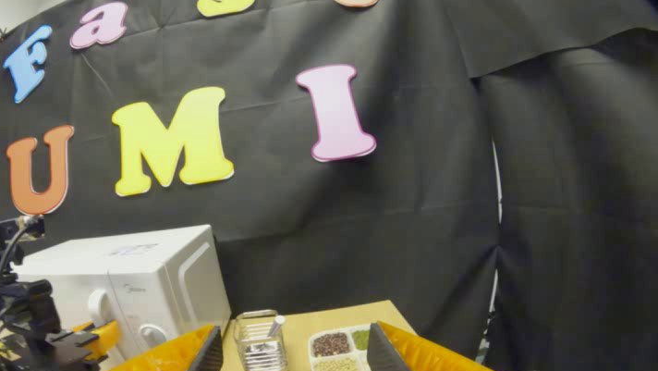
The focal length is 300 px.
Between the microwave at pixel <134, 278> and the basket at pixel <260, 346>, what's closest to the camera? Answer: The microwave.
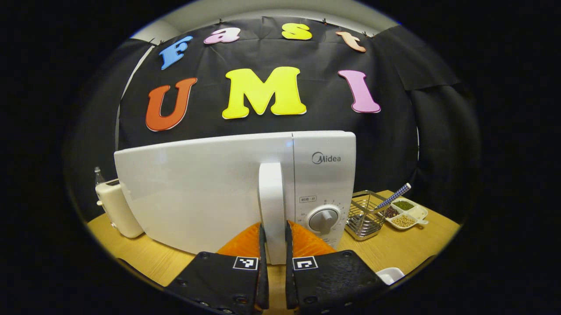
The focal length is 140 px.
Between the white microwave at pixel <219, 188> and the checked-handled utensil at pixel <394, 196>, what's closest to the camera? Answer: The white microwave.
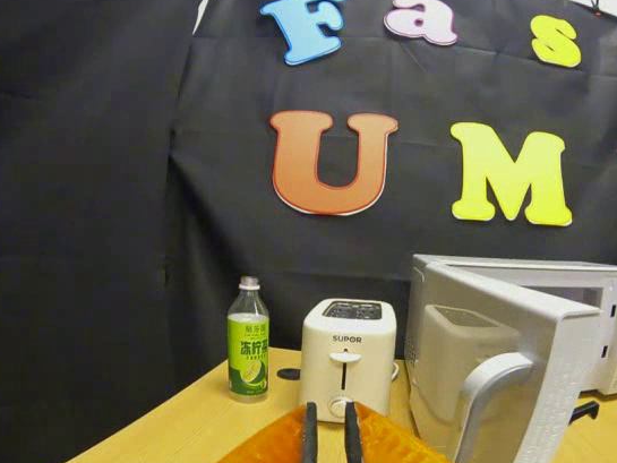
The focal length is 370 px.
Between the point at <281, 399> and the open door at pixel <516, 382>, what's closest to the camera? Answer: The open door at pixel <516, 382>.
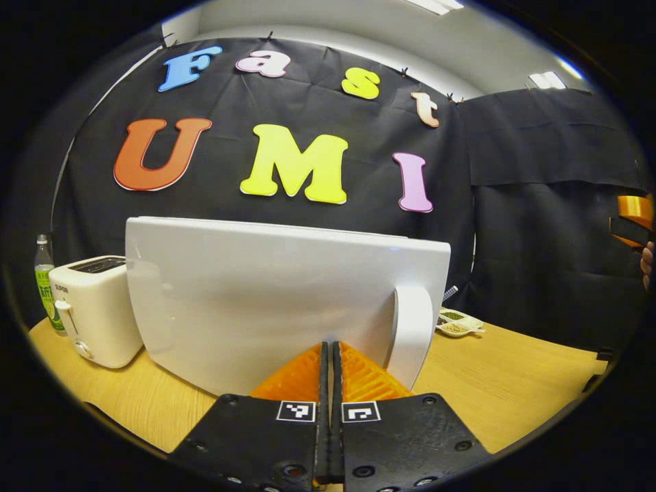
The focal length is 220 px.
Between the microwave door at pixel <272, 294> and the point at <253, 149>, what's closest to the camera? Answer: The microwave door at pixel <272, 294>.
